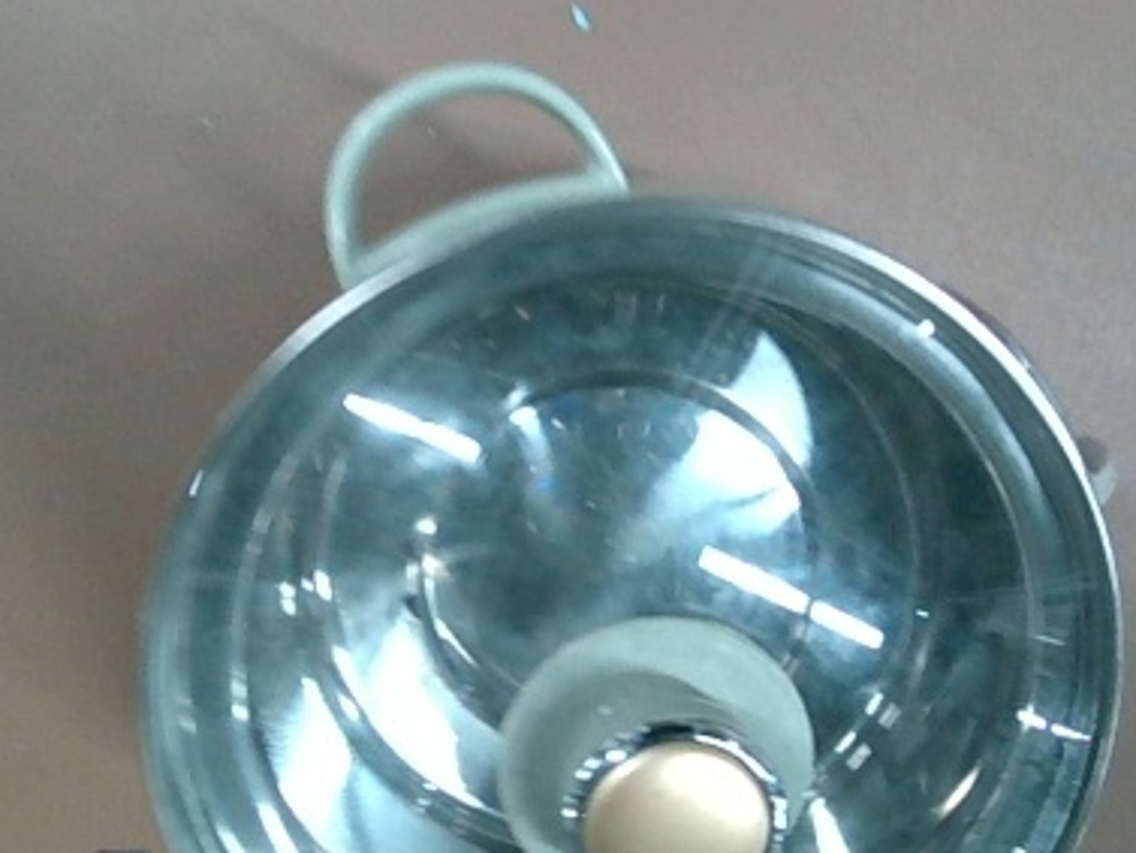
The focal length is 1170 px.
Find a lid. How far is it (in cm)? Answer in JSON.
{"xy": [646, 426], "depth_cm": 36.8}
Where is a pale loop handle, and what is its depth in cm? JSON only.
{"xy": [459, 79], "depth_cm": 37.7}
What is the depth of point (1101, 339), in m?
0.40
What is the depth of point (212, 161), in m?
0.38
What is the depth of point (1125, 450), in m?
0.41
